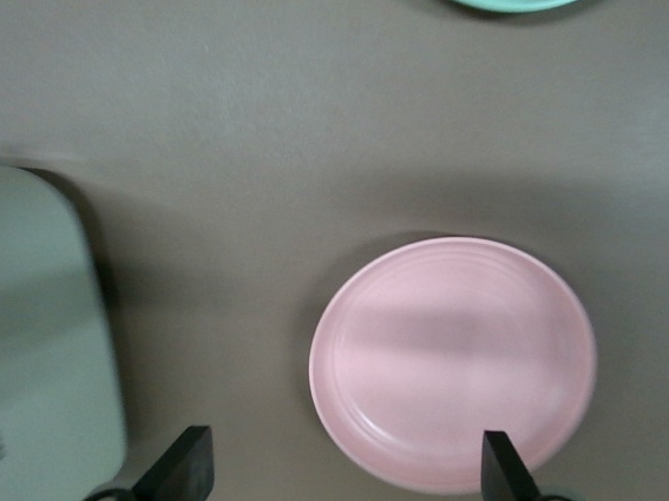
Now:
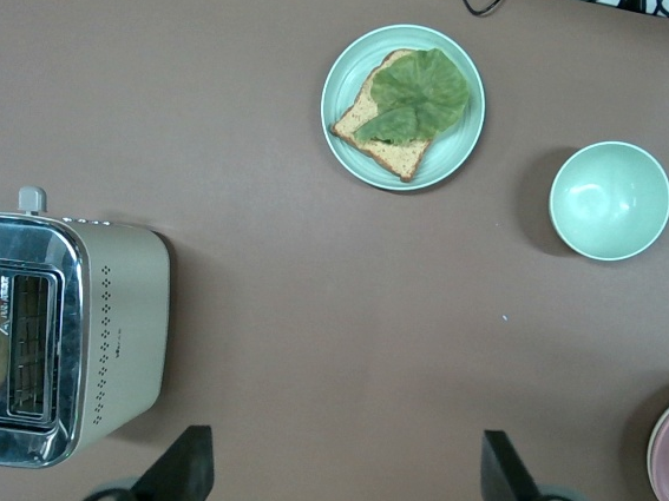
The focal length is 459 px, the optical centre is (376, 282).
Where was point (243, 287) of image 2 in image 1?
[234, 253]
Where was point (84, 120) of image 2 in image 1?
out of view
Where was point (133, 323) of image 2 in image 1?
[25, 373]
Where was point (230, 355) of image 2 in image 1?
[234, 372]
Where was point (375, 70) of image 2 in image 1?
out of view
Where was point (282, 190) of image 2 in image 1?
[276, 47]
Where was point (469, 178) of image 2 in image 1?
out of view
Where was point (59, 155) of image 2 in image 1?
out of view
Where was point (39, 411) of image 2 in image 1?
out of view
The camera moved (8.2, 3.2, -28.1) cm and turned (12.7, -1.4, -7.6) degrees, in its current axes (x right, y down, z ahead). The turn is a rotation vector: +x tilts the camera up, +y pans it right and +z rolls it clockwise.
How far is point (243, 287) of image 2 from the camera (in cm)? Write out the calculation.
Same point in image 1: (234, 253)
Lens distortion: small
With the camera's turn undone = (234, 253) rotated by (-12.7, 1.4, 7.6) degrees = (244, 337)
Parallax in y = 337 - 287 = 50 px
Pixels from centre = 337 - 282 = 55 px
Depth = (focal length * move down - pixels from centre * move ahead) / parallax = (459 * 3.2 - 55 * (-28.1)) / 50 = (1468.8 - (-1545.5)) / 50 = 3014.3 / 50 = 60.3 cm
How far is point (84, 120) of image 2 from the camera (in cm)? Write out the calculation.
Same point in image 1: out of view, so can't triangulate
Depth by eye ≈ 60.4 cm
